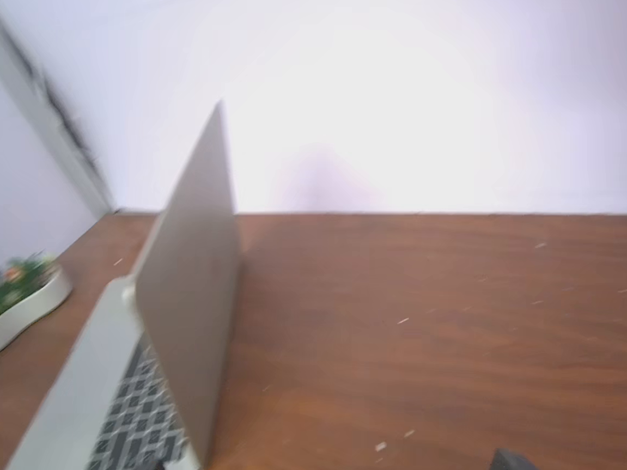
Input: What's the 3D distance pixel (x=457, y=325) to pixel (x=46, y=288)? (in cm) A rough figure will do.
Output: My estimate is 60 cm.
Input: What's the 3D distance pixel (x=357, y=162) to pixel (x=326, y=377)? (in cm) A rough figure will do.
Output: My estimate is 31 cm.
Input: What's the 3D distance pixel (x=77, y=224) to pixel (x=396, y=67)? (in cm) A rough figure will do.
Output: My estimate is 72 cm.
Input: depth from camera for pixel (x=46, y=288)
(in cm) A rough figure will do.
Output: Roughly 57 cm from the viewpoint.
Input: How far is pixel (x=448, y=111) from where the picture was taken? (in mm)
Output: It's 475 mm away.
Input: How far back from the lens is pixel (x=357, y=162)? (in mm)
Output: It's about 561 mm away.
